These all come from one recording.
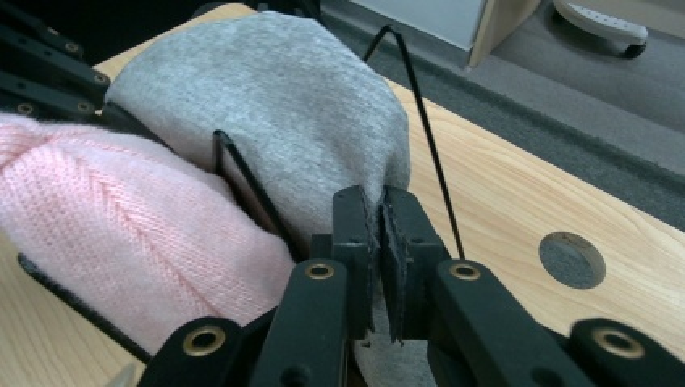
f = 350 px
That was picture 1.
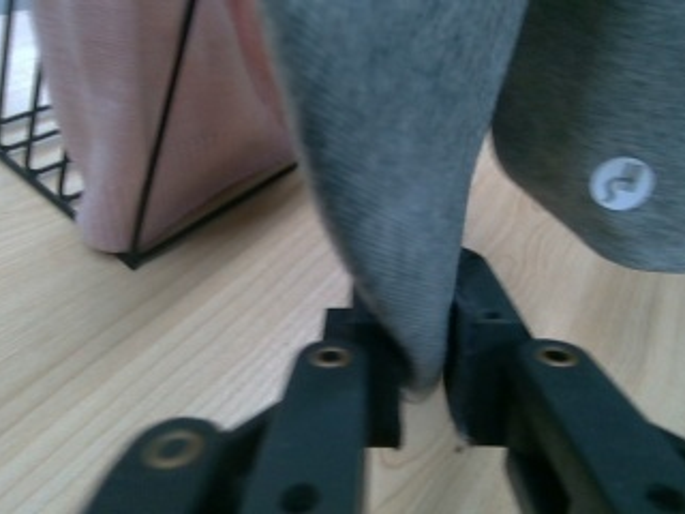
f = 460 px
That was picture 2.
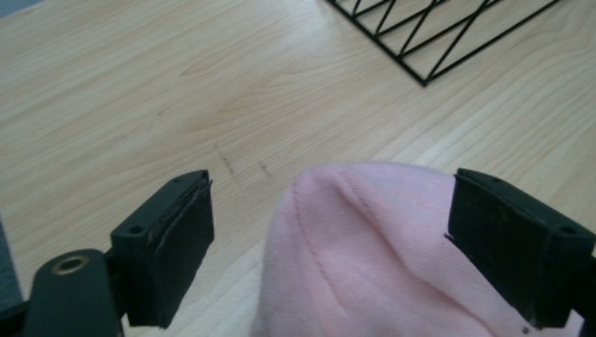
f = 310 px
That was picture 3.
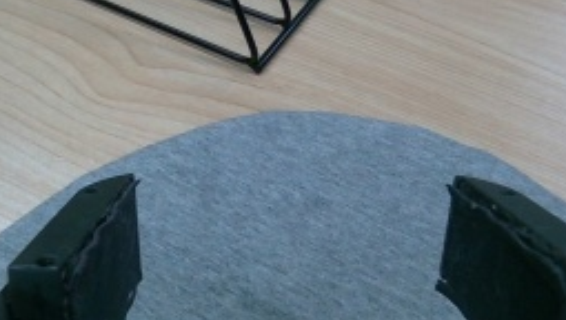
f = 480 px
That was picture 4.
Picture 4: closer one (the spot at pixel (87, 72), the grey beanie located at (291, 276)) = the grey beanie located at (291, 276)
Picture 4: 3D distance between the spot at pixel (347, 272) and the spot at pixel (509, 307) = 82 mm
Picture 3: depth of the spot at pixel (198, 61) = 266 mm
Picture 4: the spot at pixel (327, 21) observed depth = 250 mm
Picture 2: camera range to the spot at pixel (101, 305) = 216 mm
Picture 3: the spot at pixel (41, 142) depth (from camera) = 236 mm
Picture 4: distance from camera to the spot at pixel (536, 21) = 265 mm
